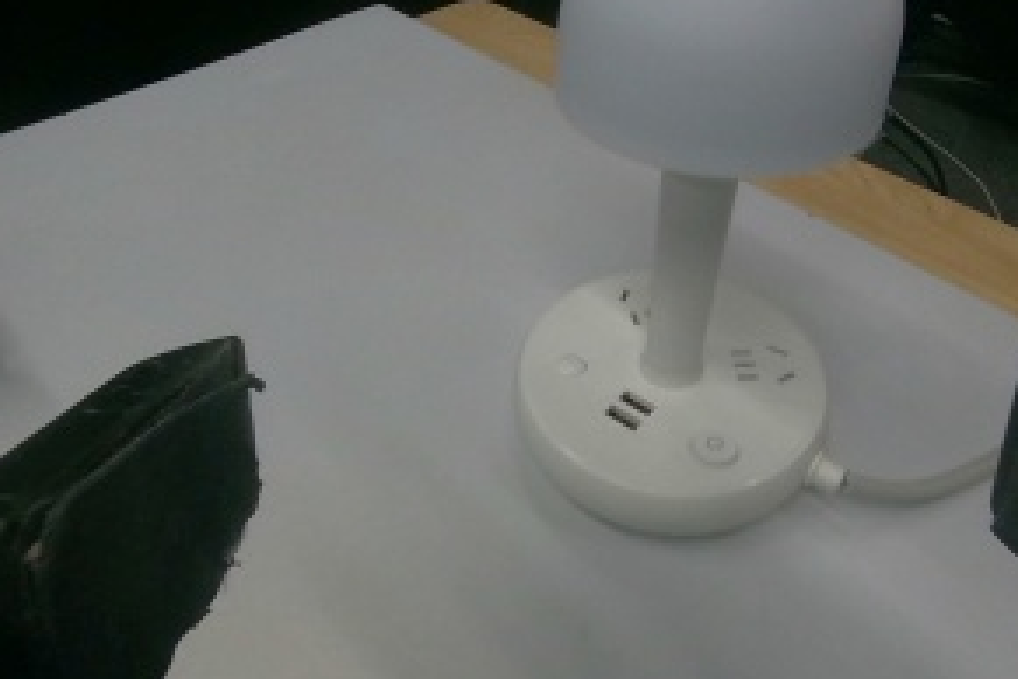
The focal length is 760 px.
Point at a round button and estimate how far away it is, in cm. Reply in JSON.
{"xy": [711, 449], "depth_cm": 26.0}
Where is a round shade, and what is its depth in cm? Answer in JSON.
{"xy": [729, 22], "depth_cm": 16.3}
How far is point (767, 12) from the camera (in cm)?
16.3
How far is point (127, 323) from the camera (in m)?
0.35
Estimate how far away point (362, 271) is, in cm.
37.7
